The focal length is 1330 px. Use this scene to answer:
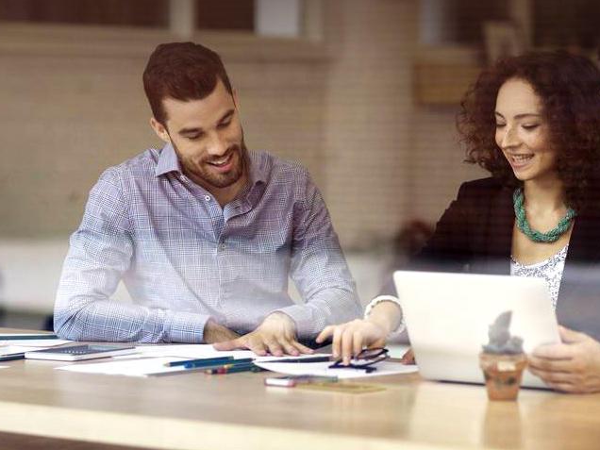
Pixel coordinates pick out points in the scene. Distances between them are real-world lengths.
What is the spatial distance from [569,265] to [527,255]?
96mm

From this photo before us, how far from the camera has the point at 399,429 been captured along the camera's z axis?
178 cm

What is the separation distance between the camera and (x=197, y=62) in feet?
12.0

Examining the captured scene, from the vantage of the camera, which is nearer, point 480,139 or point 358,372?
point 358,372

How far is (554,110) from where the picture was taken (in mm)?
2998

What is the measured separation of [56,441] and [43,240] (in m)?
1.66

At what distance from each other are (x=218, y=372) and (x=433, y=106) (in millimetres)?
1103

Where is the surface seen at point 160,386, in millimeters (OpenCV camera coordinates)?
(-231, 268, 2222)

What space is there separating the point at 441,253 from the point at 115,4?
1.34 metres

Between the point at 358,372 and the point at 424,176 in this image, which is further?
the point at 424,176

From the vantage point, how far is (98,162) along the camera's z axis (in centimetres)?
383

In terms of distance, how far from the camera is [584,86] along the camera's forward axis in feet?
9.65

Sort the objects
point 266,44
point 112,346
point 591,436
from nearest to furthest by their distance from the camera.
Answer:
point 591,436, point 112,346, point 266,44

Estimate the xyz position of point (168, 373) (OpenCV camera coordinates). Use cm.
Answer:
(-23, 26, 238)

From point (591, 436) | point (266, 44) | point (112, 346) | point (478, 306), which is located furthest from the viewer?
point (266, 44)

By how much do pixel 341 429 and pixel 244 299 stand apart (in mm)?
1840

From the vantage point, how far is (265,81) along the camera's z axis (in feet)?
11.6

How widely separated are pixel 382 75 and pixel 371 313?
2.71 feet

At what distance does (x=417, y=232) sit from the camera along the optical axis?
11.0ft

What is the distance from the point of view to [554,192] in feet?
9.87

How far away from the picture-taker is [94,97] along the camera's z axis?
386 centimetres

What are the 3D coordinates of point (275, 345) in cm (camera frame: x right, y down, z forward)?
(-5, 25, 275)
